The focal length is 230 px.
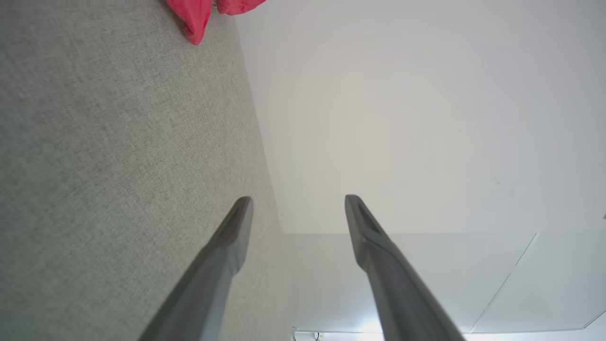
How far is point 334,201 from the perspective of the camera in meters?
0.759

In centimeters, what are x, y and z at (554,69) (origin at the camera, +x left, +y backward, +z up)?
(-53.7, -46.5, 20.2)

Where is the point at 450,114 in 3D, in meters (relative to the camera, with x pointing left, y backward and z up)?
(-0.356, -0.555, 0.119)

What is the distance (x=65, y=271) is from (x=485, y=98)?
710 mm

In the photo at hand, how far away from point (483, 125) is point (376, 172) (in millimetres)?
283

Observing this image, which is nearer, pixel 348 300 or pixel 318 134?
pixel 318 134

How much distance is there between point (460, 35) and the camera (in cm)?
46.3

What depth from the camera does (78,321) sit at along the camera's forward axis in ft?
0.392

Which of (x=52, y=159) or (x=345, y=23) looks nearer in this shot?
(x=52, y=159)

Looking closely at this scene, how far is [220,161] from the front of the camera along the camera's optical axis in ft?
0.877

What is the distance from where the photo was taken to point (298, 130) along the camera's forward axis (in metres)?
0.631

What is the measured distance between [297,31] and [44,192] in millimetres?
510

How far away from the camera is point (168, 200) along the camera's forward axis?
183mm

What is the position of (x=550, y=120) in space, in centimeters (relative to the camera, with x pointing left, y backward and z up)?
(-59.5, -52.9, 10.4)

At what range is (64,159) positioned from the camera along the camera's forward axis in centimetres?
11.6

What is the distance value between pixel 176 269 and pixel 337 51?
499 mm

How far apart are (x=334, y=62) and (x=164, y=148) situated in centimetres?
44.6

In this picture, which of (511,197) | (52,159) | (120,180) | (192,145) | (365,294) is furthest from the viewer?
(365,294)

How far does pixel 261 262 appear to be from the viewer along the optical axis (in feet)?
1.236

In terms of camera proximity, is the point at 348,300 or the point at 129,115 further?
the point at 348,300

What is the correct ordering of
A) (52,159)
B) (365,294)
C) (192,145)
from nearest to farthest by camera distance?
(52,159) < (192,145) < (365,294)

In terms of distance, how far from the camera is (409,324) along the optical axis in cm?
5.4

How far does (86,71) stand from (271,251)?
0.380 metres
